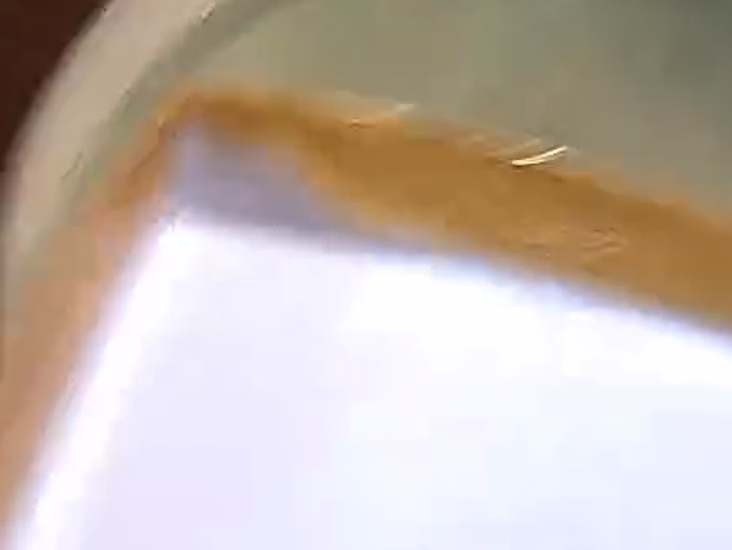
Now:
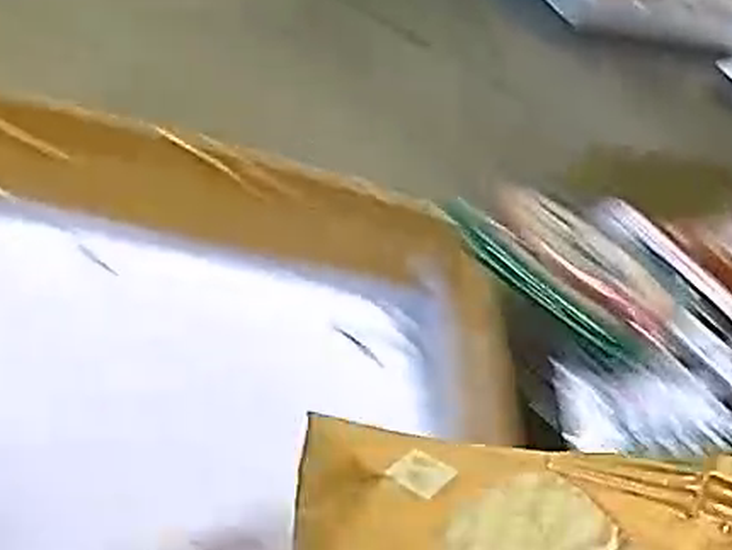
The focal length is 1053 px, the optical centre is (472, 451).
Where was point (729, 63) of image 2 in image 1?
out of view
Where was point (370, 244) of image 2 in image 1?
out of view
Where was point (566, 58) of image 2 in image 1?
out of view
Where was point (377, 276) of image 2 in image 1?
out of view
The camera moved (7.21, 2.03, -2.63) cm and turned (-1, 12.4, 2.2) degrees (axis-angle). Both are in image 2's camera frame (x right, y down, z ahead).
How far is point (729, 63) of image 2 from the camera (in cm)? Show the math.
In image 1: out of view, so can't triangulate
Depth ≈ 70.9 cm
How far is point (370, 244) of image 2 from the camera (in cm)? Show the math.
In image 1: out of view, so can't triangulate
Depth ≈ 33.6 cm
